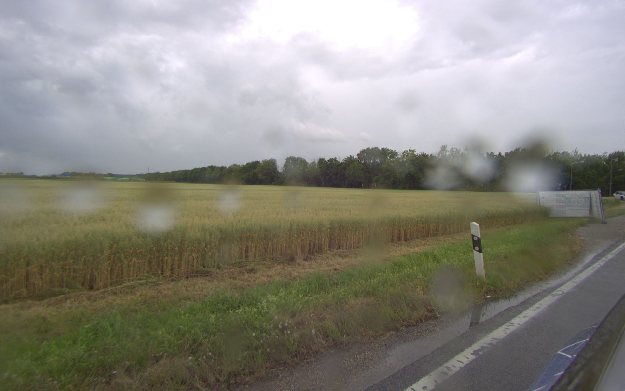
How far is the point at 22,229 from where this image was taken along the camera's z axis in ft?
18.9

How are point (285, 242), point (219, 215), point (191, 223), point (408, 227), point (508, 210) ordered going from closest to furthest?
point (191, 223), point (285, 242), point (219, 215), point (408, 227), point (508, 210)

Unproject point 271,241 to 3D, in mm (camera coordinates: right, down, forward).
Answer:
(-888, 1184, 7926)

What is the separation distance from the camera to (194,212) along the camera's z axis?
9.66 metres

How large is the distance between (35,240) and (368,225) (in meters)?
8.28

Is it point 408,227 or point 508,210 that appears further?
point 508,210

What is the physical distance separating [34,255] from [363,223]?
7960 millimetres

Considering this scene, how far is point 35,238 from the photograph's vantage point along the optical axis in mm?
5630

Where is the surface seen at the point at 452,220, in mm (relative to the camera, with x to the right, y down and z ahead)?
(6033, 1140, 13524)

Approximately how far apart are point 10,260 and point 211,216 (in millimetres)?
4664

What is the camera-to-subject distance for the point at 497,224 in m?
16.1

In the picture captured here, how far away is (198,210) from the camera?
414 inches

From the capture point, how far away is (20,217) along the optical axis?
7.09m

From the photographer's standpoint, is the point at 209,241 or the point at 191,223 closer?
the point at 209,241

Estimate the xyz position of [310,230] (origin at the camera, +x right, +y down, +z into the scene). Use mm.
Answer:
(69, 1009, 8830)

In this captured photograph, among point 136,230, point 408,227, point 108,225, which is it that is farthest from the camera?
point 408,227

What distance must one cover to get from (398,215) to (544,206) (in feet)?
50.7

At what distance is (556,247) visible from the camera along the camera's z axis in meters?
8.05

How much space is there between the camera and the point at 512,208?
17558 millimetres

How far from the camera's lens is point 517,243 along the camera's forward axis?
890cm

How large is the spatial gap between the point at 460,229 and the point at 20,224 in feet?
47.8

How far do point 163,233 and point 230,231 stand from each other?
1.43m
